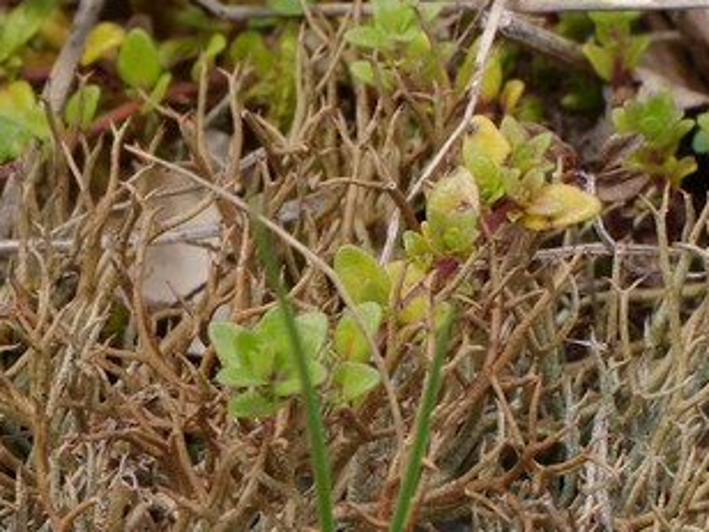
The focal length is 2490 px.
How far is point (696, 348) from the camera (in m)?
0.23
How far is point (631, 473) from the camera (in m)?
0.23
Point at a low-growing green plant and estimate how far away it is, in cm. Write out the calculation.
Position in the image: (293, 358)
Opposite edges: (219, 367), (367, 353)
Size in pixels = sqrt((367 - 219)^2 + (367 - 353)^2) = 149 px
Actual size: about 1.2 cm
Depth = focal length * actual size / size in pixels = 2490 * 1.2 / 149 = 20.1 cm
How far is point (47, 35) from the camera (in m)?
0.27
